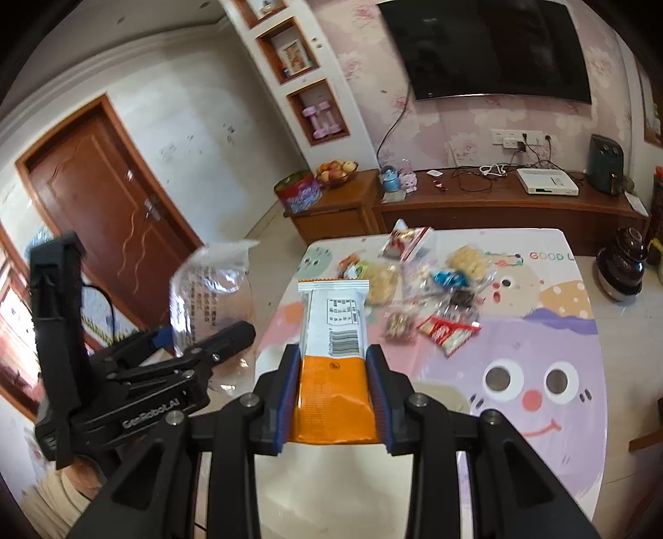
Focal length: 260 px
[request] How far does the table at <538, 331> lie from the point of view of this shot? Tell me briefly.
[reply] The camera is 297 millimetres from the table at <538, 331>.
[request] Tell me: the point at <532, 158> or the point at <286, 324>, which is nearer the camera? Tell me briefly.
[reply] The point at <286, 324>.
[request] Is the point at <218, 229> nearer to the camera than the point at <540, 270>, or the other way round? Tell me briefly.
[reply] The point at <540, 270>, by the look of it.
